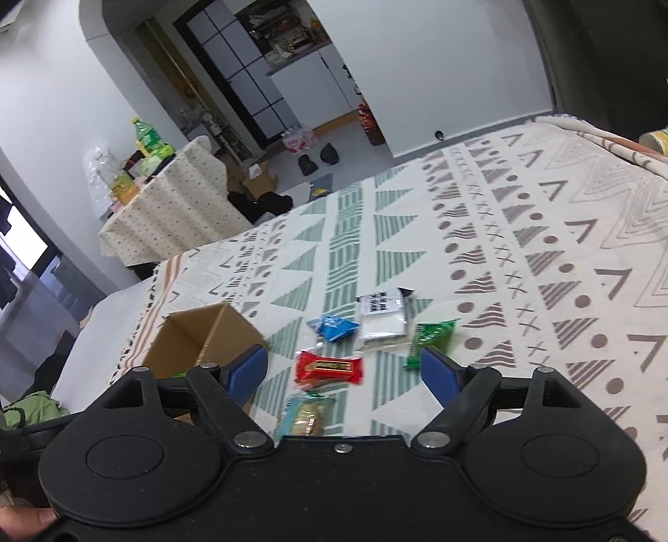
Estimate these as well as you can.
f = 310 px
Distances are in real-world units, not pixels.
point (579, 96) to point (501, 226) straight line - 36.4 cm.
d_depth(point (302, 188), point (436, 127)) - 60.5 cm.
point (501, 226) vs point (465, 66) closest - Point (501, 226).
